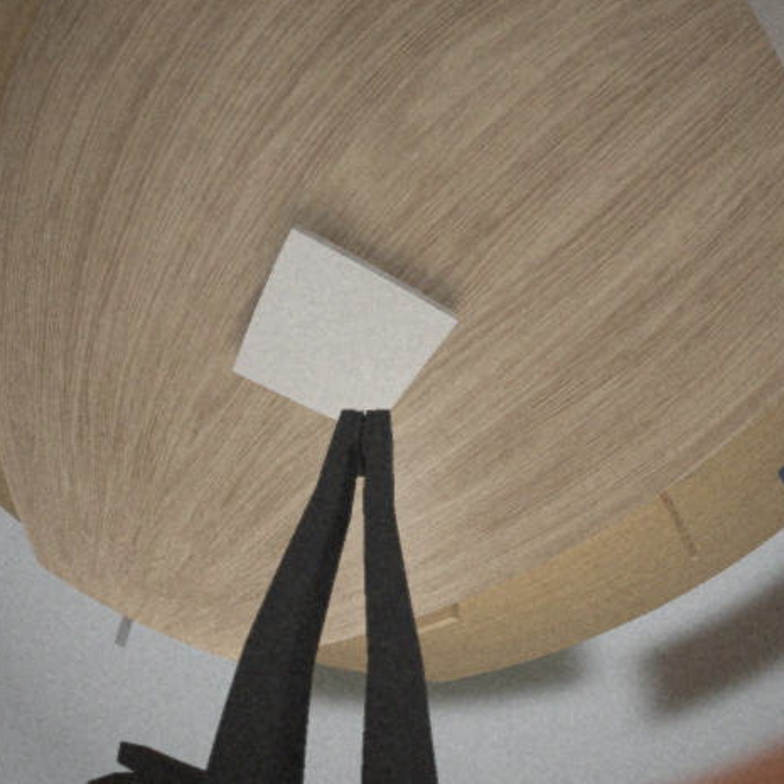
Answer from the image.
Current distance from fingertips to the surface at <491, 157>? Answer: Close to 11.5 cm.
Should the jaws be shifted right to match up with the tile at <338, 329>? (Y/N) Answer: N
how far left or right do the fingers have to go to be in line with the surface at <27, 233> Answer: Around 21.9 cm to the left.
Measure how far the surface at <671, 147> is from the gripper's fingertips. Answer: It's 17.8 cm.
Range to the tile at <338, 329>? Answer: The camera is 16.8 cm from the tile at <338, 329>.
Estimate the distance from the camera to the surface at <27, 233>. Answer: I'd say 12.4 cm.
